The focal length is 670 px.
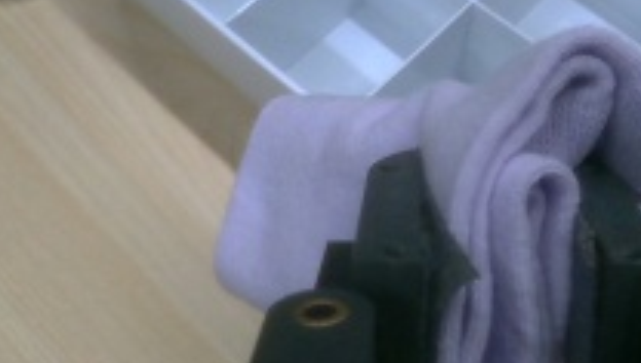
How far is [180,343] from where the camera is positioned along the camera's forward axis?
0.273 meters

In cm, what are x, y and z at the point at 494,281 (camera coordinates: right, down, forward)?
(2.2, 1.3, 8.3)

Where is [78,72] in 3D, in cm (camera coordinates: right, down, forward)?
(-10.9, -5.1, 32.5)

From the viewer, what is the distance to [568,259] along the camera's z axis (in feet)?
0.271

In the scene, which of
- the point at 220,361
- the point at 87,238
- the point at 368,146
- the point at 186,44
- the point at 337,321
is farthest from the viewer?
the point at 186,44

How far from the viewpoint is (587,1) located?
304mm

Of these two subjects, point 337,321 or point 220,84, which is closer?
point 337,321

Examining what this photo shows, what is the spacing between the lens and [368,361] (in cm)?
6.2

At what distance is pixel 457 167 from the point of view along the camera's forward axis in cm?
8.4

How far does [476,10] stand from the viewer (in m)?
0.249

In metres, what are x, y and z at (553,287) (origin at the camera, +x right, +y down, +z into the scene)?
(0.030, 0.014, 0.083)

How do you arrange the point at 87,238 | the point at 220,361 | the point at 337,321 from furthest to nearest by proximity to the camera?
1. the point at 87,238
2. the point at 220,361
3. the point at 337,321

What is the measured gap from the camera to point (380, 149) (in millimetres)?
107

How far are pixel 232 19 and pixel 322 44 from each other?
65mm

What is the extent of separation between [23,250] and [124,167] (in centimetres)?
5.1

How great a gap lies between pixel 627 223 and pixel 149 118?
262 millimetres

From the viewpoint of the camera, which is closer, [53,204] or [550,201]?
[550,201]

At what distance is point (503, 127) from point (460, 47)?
19.4 cm

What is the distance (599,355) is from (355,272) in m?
0.029

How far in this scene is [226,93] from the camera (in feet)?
1.021

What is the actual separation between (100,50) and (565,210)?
0.938 feet

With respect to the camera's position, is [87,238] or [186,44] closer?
[87,238]

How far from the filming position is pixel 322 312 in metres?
0.071
